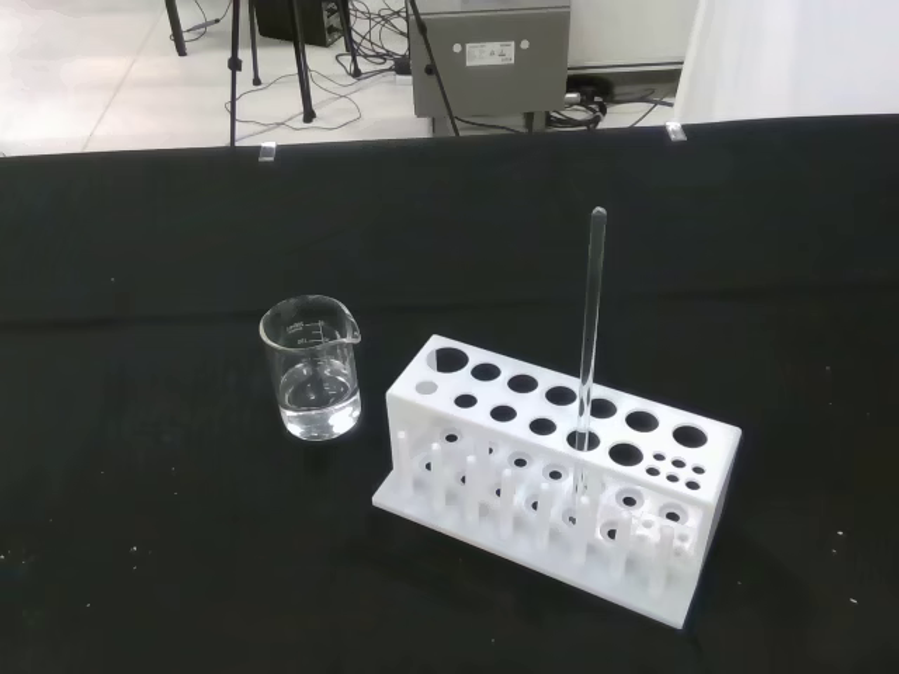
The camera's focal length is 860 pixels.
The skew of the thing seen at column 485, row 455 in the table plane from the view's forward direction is 60°.
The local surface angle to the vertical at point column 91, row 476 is 90°.
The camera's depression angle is 40°.
